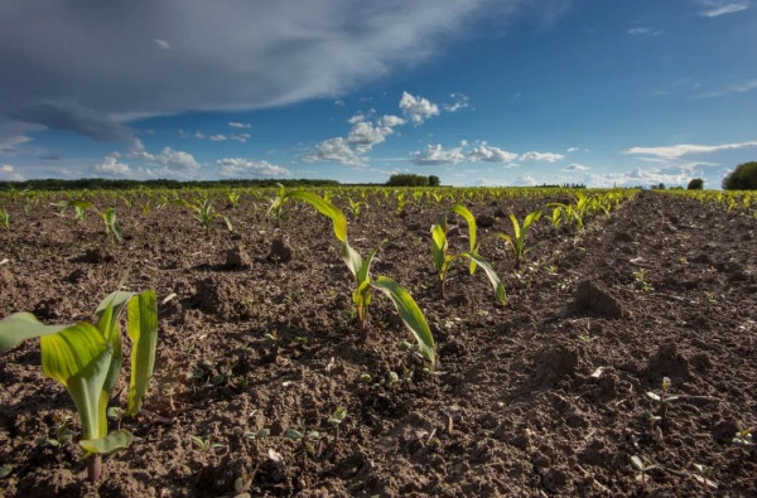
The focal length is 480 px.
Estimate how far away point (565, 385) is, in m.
0.44
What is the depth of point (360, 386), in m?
0.44
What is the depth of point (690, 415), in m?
0.40
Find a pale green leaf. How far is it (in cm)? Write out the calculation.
Pixel: (409, 315)
Edges: (384, 276), (433, 367)
Size in pixels = √((433 - 384)² + (367 - 276)²) = 103 px
Real size ≈ 9.1 cm
Depth = focal length · real size / size in pixels = 480 · 9.1 / 103 = 42.4 cm
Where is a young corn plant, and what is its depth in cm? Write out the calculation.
Pixel: (371, 283)
Edges: (300, 191), (434, 363)
Size in pixels = √((434 - 300)² + (363 - 191)²) = 218 px
Real size ≈ 20.3 cm
Depth = focal length · real size / size in pixels = 480 · 20.3 / 218 = 44.7 cm
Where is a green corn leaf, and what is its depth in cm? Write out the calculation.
Pixel: (141, 346)
Edges: (135, 414), (146, 290)
Size in pixels = √((146 - 135)² + (414 - 290)²) = 124 px
Real size ≈ 9.3 cm
Depth = focal length · real size / size in pixels = 480 · 9.3 / 124 = 36.0 cm
